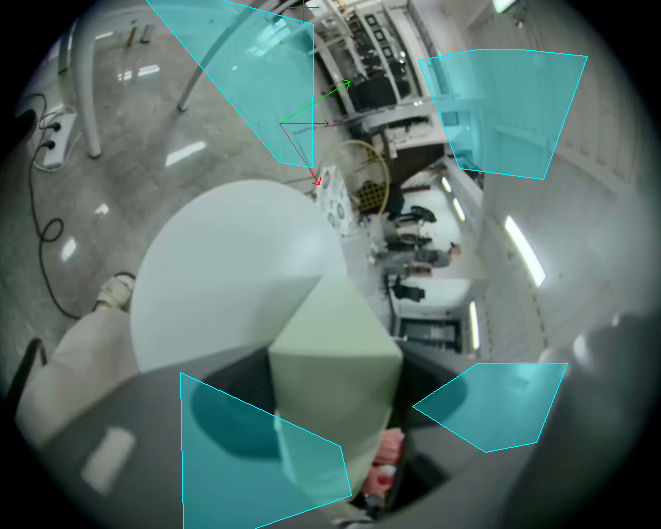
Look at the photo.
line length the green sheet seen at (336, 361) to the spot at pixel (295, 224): 28 centimetres
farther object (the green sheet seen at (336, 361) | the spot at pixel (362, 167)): the spot at pixel (362, 167)
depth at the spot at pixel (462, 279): 343 centimetres
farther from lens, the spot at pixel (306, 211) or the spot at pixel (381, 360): the spot at pixel (306, 211)
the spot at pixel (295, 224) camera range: 31 centimetres
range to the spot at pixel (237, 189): 20 centimetres
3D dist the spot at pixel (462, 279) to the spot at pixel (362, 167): 377 centimetres
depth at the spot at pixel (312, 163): 154 centimetres
